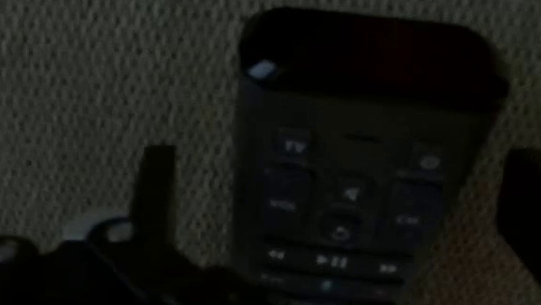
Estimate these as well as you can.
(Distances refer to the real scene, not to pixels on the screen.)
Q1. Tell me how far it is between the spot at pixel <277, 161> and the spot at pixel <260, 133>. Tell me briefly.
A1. About 0.3 inches apart.

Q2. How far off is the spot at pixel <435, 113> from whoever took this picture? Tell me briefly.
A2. Approximately 5.2 inches.

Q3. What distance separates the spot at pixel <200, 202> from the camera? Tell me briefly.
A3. Around 7.6 inches.

